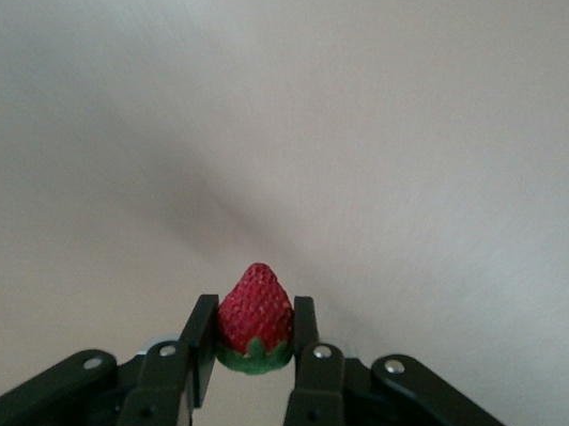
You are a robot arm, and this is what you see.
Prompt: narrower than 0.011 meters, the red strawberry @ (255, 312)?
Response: no

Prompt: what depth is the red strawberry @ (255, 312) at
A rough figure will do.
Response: around 14 centimeters

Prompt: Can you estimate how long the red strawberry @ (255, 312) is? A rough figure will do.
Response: around 4 centimeters

